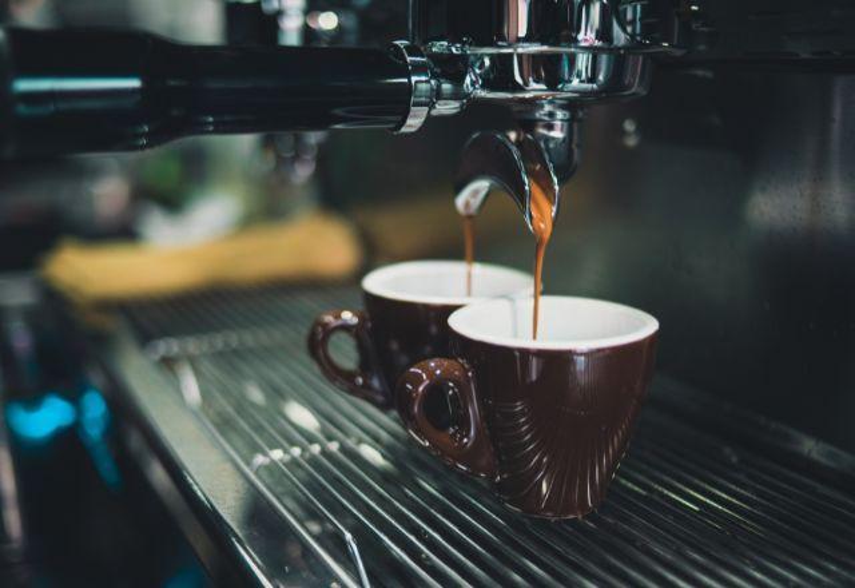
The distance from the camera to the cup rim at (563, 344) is 0.412 m.
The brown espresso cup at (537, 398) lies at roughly 0.417 m from the camera.
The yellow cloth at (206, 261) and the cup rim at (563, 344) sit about 0.374 m from each other.
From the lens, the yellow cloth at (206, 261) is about 0.746 m away.
